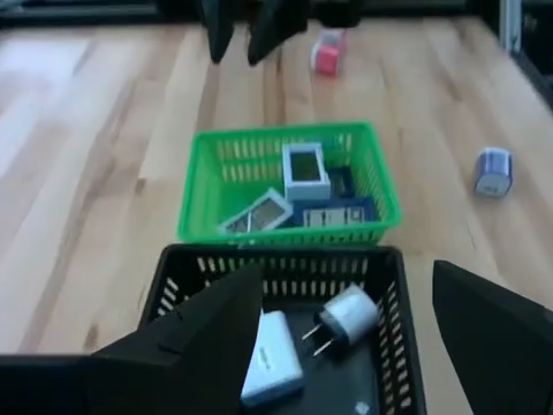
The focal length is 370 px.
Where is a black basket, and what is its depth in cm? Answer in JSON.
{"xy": [366, 384], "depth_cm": 23.7}
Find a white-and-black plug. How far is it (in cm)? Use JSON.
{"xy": [347, 317], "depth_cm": 23.5}
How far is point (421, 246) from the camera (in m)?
0.307
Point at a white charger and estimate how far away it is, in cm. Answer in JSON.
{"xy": [274, 379], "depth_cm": 21.3}
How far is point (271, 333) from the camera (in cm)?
23.0
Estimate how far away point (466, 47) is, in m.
0.514
